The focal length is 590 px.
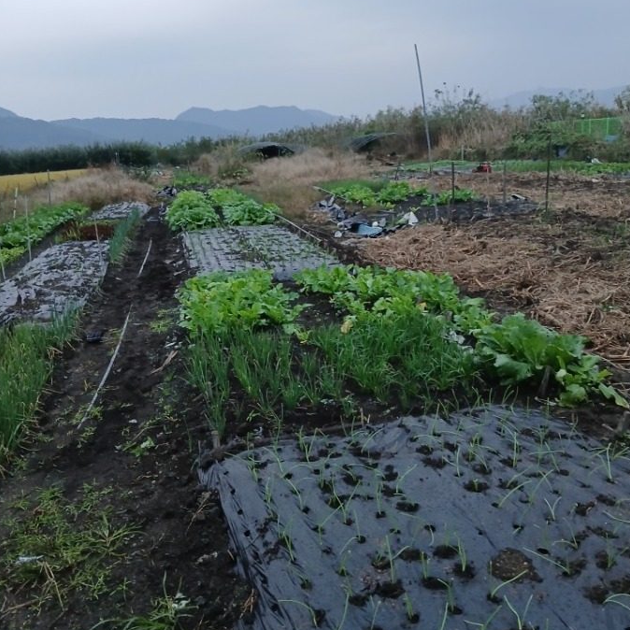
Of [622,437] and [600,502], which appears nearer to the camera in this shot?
[600,502]

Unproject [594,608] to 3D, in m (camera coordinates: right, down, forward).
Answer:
(0.84, 0.88, 1.77)

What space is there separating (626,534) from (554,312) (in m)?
2.72

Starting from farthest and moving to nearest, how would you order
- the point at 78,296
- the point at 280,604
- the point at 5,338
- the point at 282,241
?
the point at 282,241 > the point at 78,296 > the point at 5,338 > the point at 280,604

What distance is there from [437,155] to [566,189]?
1155cm

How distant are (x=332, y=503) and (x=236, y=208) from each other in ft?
28.9

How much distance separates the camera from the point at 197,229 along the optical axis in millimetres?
9730

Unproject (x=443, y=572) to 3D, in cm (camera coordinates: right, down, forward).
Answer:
(42, 85, 194)

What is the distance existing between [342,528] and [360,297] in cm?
294

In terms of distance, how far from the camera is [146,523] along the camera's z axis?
2542 millimetres

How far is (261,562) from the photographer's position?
6.87 ft

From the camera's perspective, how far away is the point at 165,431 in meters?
3.32

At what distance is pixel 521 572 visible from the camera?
6.29 ft

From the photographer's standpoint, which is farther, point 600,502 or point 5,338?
point 5,338

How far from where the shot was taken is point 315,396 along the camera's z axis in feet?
10.5

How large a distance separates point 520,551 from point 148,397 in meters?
2.54

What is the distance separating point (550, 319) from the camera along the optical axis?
4.45 metres

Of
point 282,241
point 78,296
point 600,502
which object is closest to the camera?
point 600,502

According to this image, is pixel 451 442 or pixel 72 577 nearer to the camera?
pixel 72 577

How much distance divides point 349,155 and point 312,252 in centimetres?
1645

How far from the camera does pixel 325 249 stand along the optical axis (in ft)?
24.9

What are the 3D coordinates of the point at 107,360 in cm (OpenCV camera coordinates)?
(-161, 35, 458)

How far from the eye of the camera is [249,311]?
4402 millimetres
